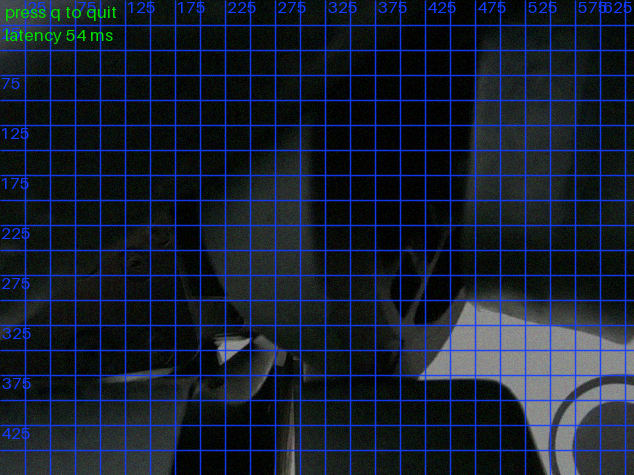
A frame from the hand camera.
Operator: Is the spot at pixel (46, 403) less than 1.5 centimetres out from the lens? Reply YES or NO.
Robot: NO
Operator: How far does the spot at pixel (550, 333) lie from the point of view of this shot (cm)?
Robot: about 20.9 centimetres
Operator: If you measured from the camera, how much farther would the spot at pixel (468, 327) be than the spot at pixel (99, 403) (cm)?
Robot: about 21.2 centimetres
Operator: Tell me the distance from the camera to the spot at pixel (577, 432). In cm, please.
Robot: about 18.0 centimetres
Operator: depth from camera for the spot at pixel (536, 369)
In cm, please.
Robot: about 20.5 centimetres
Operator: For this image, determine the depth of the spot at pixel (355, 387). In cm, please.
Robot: about 3.2 centimetres
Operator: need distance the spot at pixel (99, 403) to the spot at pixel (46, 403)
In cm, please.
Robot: about 0.5 centimetres
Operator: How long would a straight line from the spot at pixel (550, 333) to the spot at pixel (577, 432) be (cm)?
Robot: about 4.9 centimetres
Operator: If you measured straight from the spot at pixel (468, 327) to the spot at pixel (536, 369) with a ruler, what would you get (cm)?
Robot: about 4.7 centimetres
